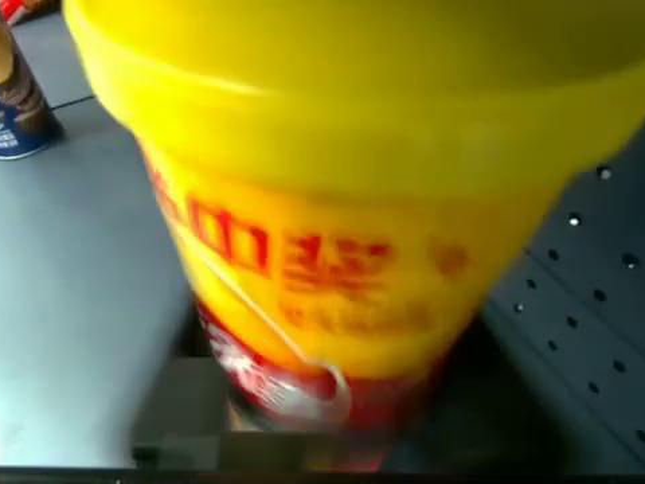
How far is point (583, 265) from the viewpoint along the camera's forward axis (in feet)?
0.671

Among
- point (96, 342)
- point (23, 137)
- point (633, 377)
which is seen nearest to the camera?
point (633, 377)

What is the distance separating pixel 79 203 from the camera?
32.5 centimetres

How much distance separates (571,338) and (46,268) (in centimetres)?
31.3

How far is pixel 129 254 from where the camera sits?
0.293m

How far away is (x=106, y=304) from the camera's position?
0.268 meters

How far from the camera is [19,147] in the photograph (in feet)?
1.156

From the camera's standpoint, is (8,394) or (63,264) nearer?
(8,394)

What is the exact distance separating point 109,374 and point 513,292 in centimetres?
22.6

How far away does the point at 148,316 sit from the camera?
26.3cm

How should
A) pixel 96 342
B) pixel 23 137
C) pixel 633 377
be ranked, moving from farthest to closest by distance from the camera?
pixel 23 137 > pixel 96 342 > pixel 633 377

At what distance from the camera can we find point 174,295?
27.3 centimetres

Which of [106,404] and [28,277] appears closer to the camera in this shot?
[106,404]

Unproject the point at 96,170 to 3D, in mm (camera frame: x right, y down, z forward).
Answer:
(-186, -59, 350)

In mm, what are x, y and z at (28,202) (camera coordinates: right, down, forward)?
(-227, -31, 325)

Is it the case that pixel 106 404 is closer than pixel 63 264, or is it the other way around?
pixel 106 404

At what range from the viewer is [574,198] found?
0.654ft

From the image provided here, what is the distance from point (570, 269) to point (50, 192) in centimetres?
35.2

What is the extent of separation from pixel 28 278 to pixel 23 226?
5.4 cm

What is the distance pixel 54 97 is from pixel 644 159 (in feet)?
1.565

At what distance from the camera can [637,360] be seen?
196 mm

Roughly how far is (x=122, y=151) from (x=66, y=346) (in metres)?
0.182

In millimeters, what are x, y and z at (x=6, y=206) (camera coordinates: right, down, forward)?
(-244, -27, 323)
